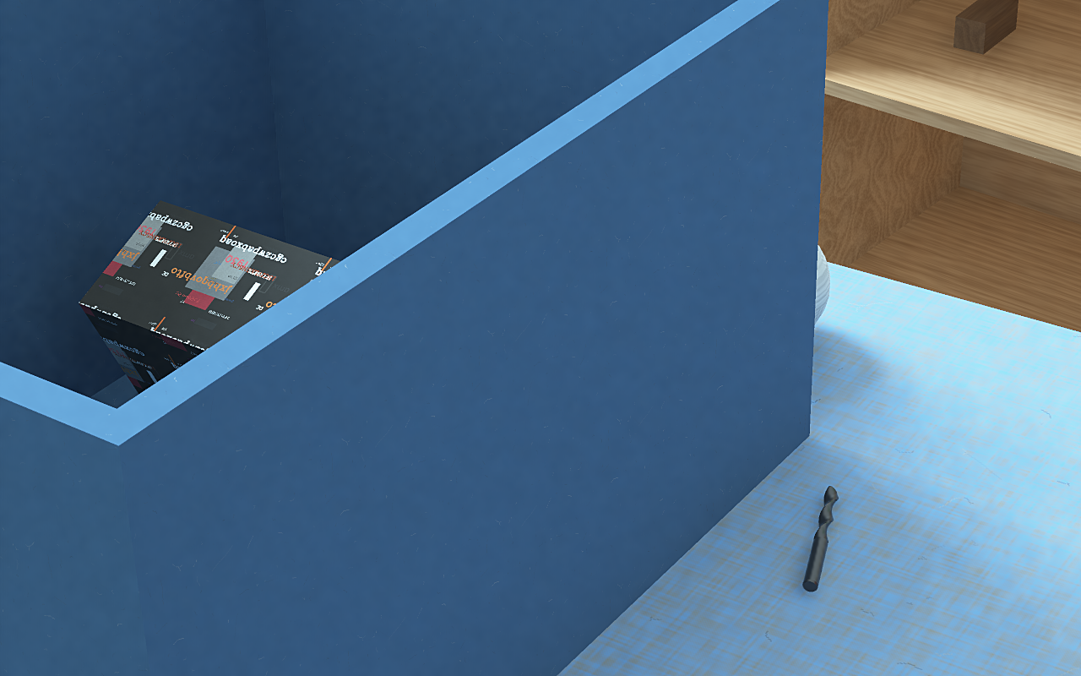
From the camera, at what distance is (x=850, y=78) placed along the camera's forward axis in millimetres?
2060

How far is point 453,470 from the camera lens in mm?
790

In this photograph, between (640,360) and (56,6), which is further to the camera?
(56,6)

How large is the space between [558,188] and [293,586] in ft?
0.54

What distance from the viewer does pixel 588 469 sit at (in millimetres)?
870

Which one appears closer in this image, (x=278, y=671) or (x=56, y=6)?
(x=278, y=671)

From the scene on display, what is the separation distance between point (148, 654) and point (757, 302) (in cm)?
35.5

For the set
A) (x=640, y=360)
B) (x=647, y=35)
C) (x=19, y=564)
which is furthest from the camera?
(x=647, y=35)

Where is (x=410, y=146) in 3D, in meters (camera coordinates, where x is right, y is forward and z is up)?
(-0.059, 1.077, 0.088)

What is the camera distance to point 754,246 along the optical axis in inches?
36.74

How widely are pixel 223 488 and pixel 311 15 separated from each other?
0.44 metres

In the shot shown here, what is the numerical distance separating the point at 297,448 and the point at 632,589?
0.25 metres

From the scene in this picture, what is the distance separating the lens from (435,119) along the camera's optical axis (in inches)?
41.74

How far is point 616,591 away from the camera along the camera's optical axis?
0.92 metres

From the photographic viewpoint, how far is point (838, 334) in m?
1.10

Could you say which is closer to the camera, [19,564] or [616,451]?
[19,564]

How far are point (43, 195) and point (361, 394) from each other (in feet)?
1.06

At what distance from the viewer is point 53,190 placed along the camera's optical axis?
1009 millimetres

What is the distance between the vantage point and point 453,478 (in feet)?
2.60

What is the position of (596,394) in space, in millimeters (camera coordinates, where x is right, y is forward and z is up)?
(21, 859, -21)

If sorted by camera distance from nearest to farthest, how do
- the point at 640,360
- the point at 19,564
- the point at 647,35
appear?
the point at 19,564 → the point at 640,360 → the point at 647,35

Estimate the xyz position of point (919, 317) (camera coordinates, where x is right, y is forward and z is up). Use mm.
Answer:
(180, 1117, 10)

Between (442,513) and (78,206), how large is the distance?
1.017 feet
